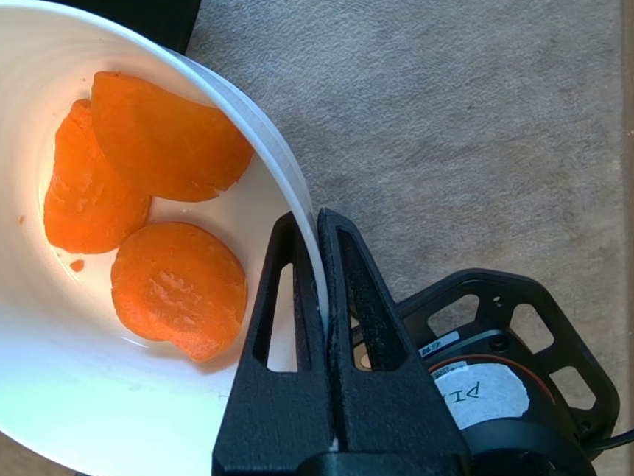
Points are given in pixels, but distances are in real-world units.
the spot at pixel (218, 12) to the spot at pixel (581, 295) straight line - 76.8cm.
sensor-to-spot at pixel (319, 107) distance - 74.3cm.
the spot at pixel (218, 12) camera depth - 69.3cm.
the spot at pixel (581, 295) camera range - 86.3cm.
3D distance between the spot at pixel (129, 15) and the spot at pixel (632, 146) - 76.5cm.
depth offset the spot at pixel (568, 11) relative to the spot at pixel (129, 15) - 39.1cm.
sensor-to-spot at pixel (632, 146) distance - 76.6cm.
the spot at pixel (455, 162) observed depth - 77.8cm.
